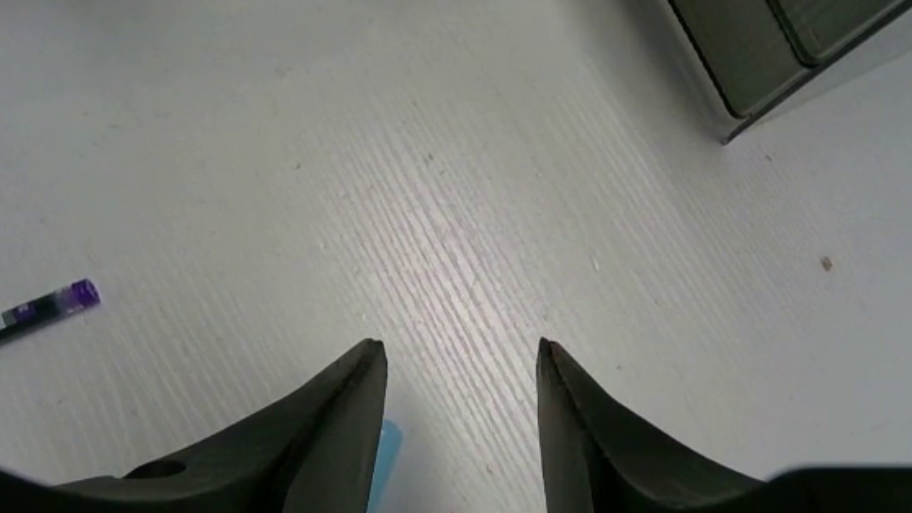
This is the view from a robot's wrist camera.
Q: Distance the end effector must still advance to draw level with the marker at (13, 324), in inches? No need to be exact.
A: 2 inches
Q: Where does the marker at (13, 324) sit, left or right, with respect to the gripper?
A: left
